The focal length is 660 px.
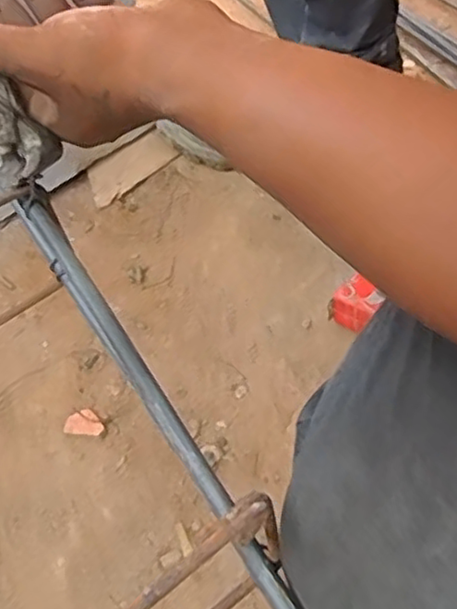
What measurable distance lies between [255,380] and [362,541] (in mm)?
347

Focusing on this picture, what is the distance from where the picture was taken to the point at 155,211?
685mm

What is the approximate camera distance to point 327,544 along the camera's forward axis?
0.210 m

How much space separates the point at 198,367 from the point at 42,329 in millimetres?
152

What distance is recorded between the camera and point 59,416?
1.805 feet

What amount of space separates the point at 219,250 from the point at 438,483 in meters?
0.458

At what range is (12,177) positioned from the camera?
313 mm

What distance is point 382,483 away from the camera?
0.685 feet

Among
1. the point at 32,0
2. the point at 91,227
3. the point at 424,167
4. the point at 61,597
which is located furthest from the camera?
the point at 91,227

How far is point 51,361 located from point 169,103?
1.235ft

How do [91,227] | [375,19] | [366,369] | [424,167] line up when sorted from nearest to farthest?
1. [424,167]
2. [366,369]
3. [375,19]
4. [91,227]

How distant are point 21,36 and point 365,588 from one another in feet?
0.797

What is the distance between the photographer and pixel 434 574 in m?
0.192

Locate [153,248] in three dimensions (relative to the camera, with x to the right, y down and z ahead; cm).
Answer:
(-7.4, -5.7, 65.1)

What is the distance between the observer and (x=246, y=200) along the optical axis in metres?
0.680

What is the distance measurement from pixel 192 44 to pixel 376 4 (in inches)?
12.91

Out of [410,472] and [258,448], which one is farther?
[258,448]

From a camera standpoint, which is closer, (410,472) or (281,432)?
(410,472)

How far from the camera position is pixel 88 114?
28.6cm

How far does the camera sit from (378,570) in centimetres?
19.9

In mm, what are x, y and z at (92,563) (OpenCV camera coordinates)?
(-95, 180, 485)

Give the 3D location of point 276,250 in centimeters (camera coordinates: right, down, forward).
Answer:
(4.7, -5.3, 63.3)

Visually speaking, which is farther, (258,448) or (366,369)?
(258,448)
